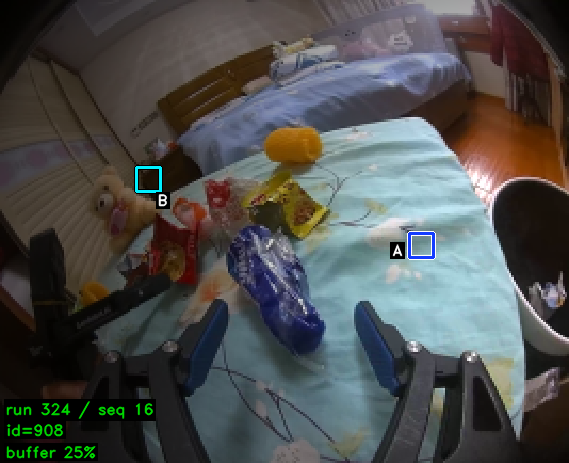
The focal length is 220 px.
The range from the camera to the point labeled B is 1673 millimetres.
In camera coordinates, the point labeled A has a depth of 131 millimetres.
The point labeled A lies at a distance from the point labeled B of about 2162 millimetres.
